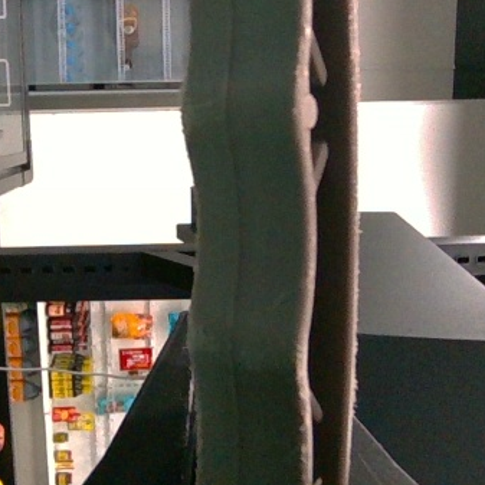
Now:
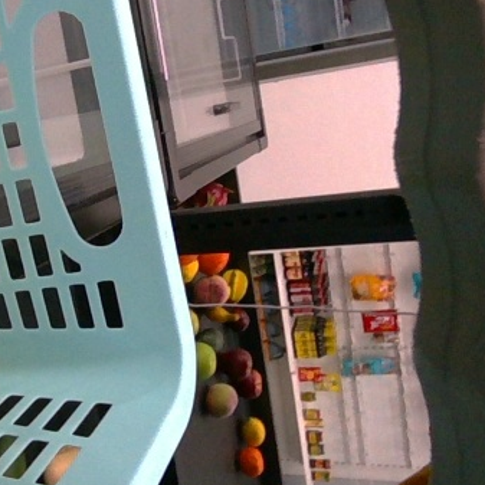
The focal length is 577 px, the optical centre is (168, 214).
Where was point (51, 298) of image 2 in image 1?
out of view
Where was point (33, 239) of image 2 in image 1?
out of view
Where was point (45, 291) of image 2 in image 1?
out of view
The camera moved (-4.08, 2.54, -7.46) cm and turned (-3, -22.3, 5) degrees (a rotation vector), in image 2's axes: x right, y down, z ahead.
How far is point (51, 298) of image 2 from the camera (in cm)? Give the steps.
In image 1: out of view, so can't triangulate
Estimated depth ≈ 30.1 cm
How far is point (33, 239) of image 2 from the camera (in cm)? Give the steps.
In image 1: out of view, so can't triangulate
Estimated depth ≈ 29.5 cm
